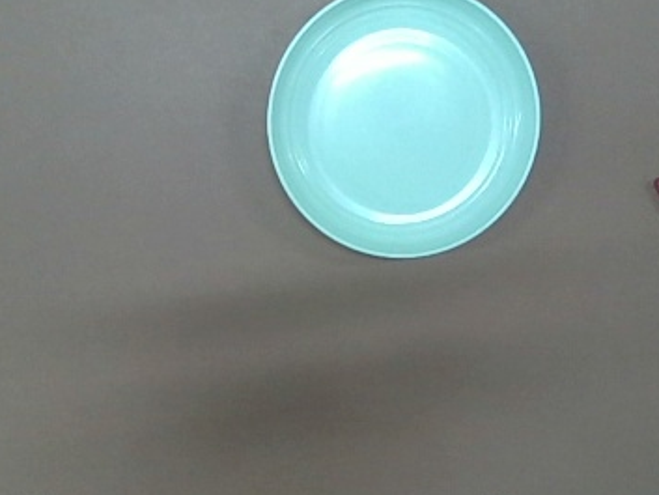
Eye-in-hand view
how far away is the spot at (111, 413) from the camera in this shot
approx. 579 millimeters

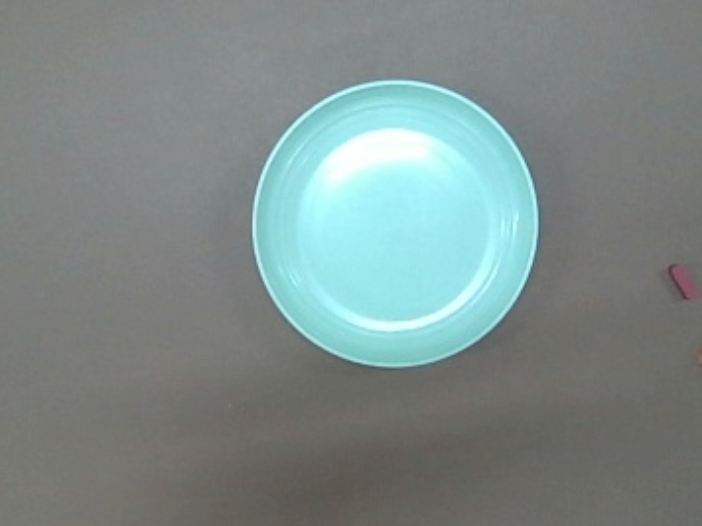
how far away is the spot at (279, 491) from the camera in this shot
approx. 572 millimeters

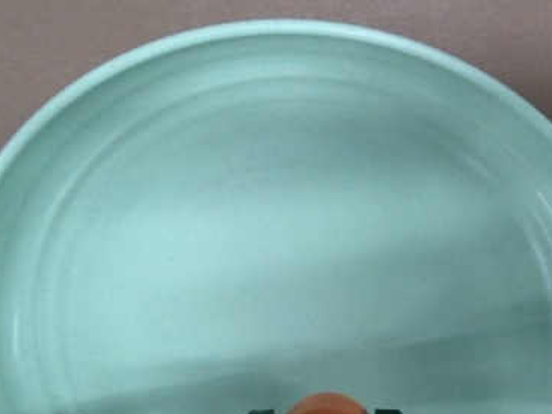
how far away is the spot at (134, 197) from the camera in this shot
approx. 174 millimeters

